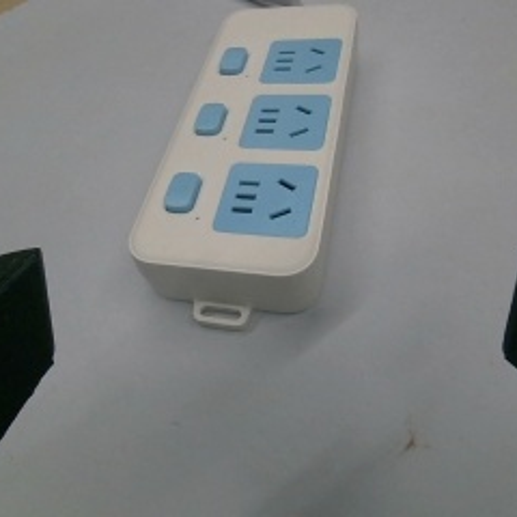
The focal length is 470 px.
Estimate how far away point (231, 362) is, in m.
0.170
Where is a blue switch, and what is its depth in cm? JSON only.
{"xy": [182, 197], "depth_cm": 17.7}
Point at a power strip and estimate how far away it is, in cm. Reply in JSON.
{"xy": [229, 238], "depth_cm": 16.5}
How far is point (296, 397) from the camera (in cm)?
15.9
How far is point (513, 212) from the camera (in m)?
0.185
